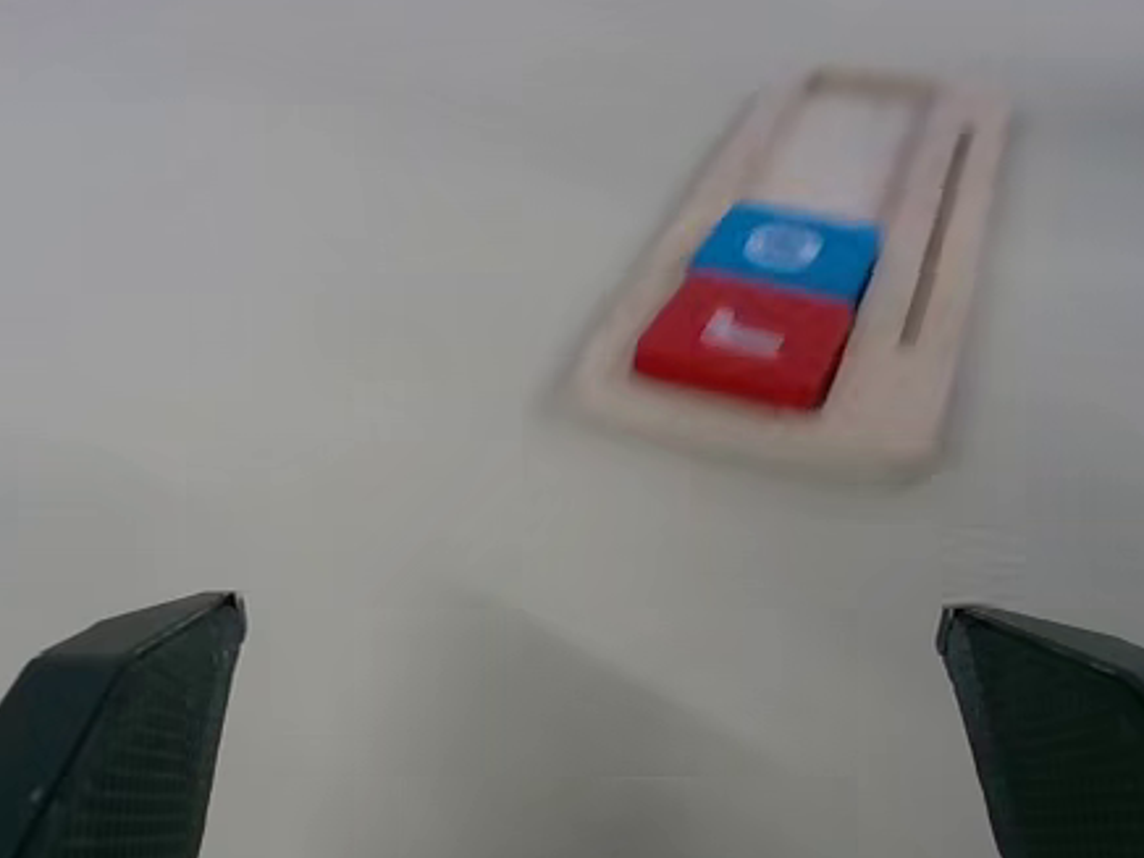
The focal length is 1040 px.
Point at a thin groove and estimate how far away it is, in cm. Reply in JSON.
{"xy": [961, 145], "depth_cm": 24.6}
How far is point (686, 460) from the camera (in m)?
0.178
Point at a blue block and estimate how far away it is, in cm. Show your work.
Pixel: (793, 250)
Opposite edges: (713, 234), (872, 266)
Size in the image = sqrt((872 - 713)^2 + (266 - 234)^2) = 162 px
True size: about 3.2 cm
Depth = focal length * true size / size in the image = 1040 * 3.2 / 162 = 20.5 cm
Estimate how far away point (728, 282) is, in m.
0.202
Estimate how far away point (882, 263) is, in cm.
21.3
